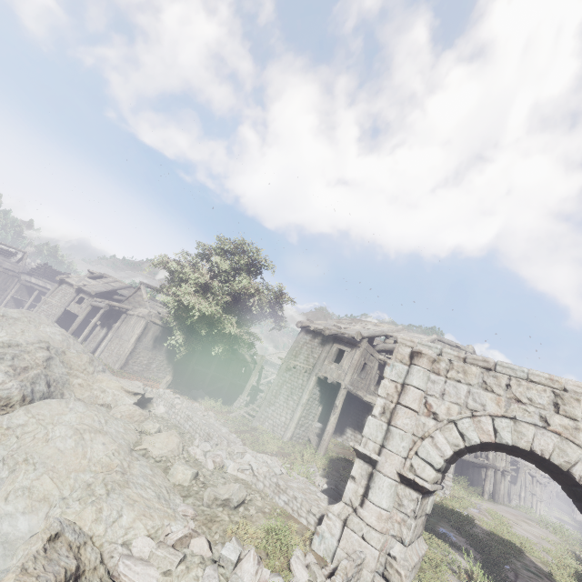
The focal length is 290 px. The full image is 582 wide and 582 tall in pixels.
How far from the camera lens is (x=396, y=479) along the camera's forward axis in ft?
25.7

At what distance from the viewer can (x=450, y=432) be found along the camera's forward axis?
25.8 ft

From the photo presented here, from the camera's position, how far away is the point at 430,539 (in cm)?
957

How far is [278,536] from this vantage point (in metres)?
7.53

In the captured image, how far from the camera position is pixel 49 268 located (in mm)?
49875

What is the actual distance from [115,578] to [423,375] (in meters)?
8.51

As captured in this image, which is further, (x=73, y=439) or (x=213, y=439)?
(x=213, y=439)

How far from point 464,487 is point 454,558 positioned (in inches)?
672

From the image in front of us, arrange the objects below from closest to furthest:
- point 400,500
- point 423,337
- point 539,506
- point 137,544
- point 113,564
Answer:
point 113,564 < point 137,544 < point 400,500 < point 423,337 < point 539,506

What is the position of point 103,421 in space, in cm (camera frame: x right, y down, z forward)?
(-693, 481, 1073)

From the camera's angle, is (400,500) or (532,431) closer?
(532,431)

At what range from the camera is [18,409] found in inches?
399

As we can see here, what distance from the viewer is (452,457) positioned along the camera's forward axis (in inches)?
322

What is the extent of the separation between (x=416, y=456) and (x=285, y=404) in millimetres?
11657

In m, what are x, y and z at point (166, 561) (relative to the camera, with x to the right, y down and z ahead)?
(-2.52, 5.49, 5.91)

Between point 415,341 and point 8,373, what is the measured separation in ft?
47.9

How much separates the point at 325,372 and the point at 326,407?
7423mm

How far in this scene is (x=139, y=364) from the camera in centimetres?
2625

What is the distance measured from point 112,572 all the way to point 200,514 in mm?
2544

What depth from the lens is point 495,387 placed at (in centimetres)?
791

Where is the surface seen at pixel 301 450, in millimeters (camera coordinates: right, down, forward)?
(584, 8912, 16250)

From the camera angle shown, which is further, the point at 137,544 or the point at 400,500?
the point at 400,500

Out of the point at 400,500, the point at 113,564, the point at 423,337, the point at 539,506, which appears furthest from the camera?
the point at 539,506
